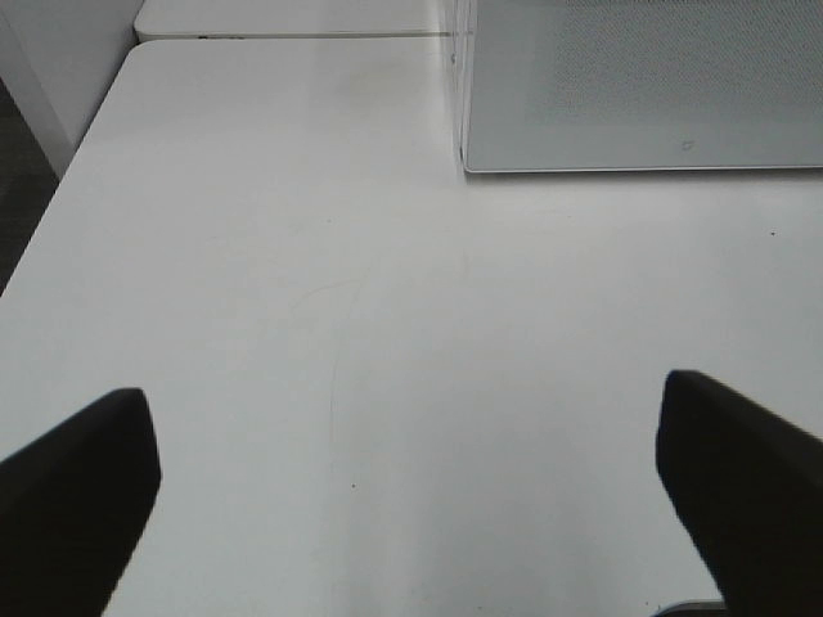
> Q: in the tool frame, how should the end effector translate to align with the microwave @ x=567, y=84? Reply in plain English.
The offset is 12.0 cm to the right and 4.2 cm up.
> tcp to the microwave along the approach axis, how far
Reply in plain English.
Approximately 37.6 cm.
